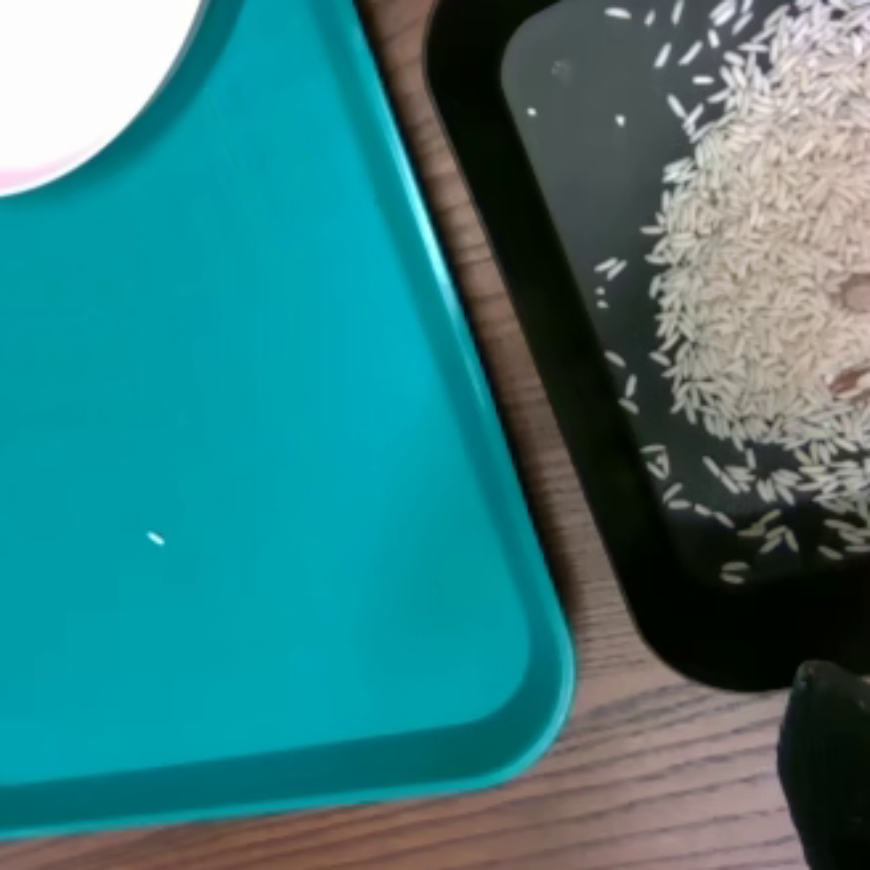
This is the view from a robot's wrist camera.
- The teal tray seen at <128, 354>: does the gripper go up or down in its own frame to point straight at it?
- Down.
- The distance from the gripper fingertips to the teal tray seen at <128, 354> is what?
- 217 mm.
